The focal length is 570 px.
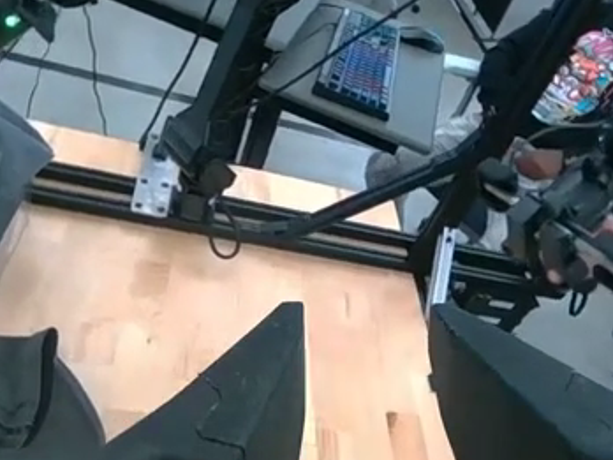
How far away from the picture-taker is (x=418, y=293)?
882 mm

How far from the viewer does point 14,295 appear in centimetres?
66.3

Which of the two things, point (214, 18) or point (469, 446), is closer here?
point (469, 446)

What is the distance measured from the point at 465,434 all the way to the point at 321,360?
2.156ft

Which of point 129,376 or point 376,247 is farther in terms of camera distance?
point 376,247

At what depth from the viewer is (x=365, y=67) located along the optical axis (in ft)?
3.952

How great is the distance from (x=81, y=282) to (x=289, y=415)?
678 mm

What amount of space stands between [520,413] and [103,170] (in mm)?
847

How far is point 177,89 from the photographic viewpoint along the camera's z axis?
8.374 ft

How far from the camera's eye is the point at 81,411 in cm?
55.4

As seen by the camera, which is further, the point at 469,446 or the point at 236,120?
the point at 236,120

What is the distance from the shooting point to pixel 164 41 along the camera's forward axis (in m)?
2.843

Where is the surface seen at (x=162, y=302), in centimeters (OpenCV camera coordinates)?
(-18.1, 9.1, 72.3)

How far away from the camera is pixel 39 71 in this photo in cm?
235.0

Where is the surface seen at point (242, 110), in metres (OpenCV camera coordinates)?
(-0.085, -0.159, 0.754)

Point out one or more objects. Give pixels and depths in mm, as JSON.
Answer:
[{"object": "table", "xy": [330, 348], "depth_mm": 750}]

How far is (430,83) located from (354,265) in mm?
582

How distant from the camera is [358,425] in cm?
67.8
